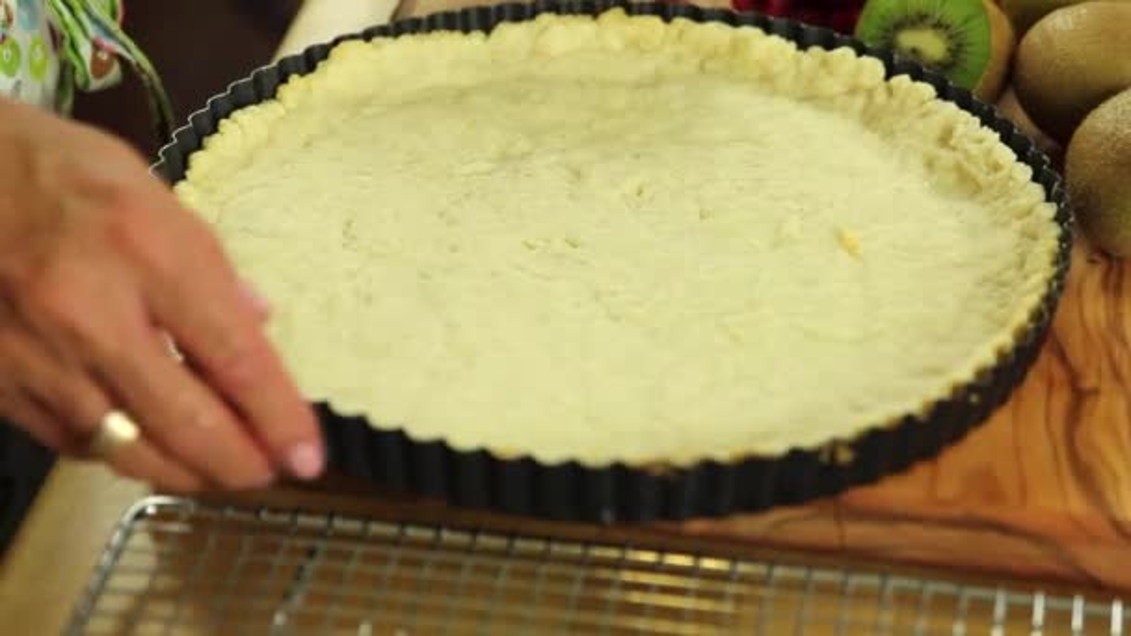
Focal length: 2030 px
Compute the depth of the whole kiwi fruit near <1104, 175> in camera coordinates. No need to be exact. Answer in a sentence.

From the lens, the whole kiwi fruit near <1104, 175> is about 69 cm away.

